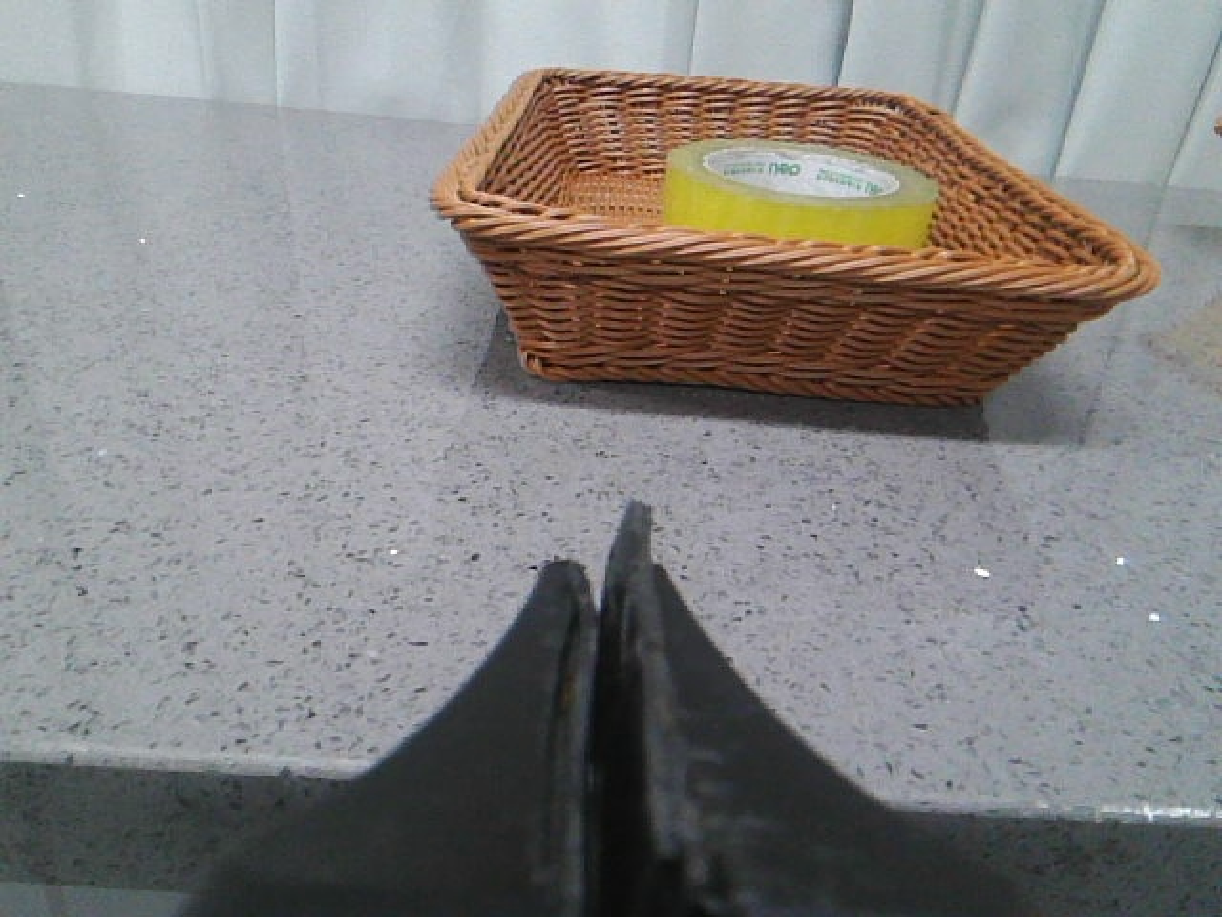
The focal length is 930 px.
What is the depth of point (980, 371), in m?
0.33
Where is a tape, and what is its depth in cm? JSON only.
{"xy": [888, 205], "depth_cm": 34.7}
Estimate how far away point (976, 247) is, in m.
0.41
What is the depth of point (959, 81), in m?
0.72
